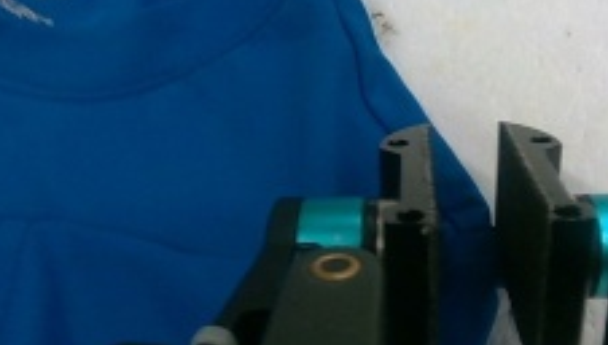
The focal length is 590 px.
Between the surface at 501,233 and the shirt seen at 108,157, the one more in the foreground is the surface at 501,233.
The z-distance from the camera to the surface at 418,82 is 12.5 centimetres.
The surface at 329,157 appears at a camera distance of 10.4 centimetres.
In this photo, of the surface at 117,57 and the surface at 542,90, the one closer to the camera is the surface at 542,90.
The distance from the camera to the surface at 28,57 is 14.6 centimetres.
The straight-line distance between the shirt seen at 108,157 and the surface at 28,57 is 3.6 centimetres.
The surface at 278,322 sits 6.2 centimetres from the camera.
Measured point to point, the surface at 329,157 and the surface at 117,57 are 6.2 centimetres apart.
